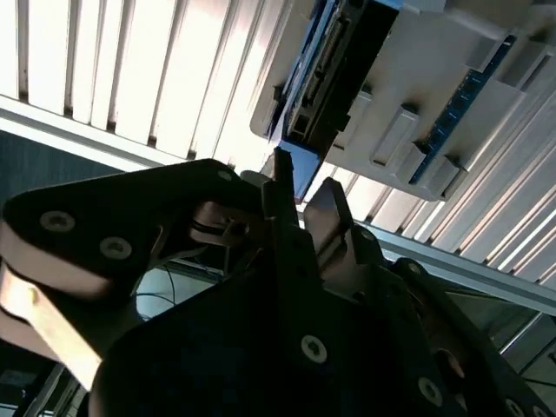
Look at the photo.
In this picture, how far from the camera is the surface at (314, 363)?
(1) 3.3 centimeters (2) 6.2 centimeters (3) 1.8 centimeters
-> 2
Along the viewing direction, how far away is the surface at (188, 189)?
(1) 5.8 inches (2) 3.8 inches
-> 2
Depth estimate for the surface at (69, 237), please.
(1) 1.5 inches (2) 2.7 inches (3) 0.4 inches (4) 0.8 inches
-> 2
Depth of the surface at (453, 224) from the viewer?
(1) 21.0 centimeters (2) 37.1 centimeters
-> 2
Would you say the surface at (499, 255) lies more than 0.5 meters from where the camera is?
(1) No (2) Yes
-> 1
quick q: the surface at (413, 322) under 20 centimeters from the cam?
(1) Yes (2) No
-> 1
